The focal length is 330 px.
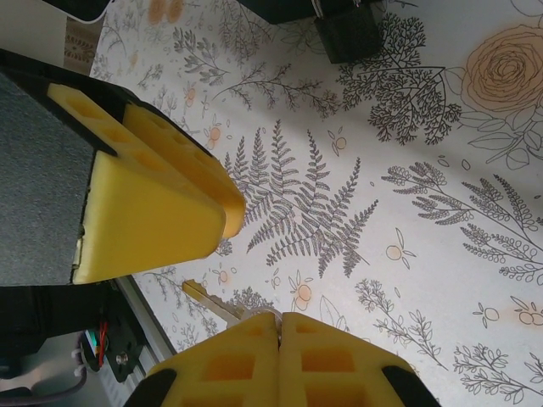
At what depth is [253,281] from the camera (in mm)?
251

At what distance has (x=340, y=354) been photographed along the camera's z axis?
0.070 metres

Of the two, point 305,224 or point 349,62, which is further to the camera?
point 305,224

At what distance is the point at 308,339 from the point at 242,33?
265 mm

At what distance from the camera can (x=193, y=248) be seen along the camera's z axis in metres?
0.096

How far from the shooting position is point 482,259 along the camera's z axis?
155 mm

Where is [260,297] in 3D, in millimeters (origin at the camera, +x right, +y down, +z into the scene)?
(-10, 70, 245)

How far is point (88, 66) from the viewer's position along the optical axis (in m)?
0.547

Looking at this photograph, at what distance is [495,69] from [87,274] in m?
0.187

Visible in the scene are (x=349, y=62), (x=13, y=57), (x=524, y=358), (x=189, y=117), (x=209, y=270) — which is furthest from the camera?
(x=189, y=117)

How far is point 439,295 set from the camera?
166 mm

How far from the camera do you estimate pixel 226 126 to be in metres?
0.279

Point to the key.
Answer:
(213,300)

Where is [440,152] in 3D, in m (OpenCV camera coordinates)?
(0.086, -0.026, 0.169)

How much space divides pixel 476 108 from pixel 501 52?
27mm

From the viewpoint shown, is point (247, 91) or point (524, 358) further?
point (247, 91)

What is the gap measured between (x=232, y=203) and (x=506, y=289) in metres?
0.129

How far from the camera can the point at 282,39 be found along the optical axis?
24.4cm
